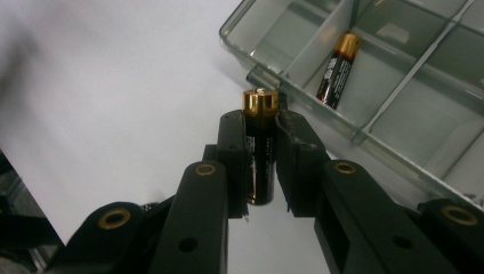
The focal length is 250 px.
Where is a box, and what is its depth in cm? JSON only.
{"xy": [404, 127], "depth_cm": 14.6}
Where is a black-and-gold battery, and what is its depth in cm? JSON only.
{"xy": [260, 99], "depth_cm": 9.9}
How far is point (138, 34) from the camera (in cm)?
21.7
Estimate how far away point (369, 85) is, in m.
0.15
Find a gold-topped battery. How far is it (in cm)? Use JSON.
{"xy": [347, 48], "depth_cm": 14.9}
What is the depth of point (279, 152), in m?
0.10
